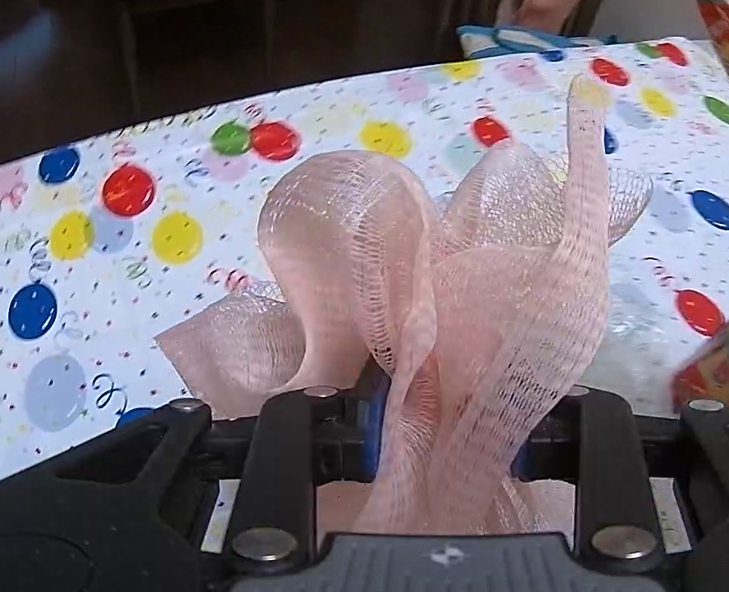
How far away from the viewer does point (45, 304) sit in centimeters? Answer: approx. 37 centimeters
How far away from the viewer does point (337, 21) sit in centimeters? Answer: approx. 174 centimeters
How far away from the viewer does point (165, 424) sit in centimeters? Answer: approx. 9 centimeters
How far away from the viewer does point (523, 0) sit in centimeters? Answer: approx. 98 centimeters
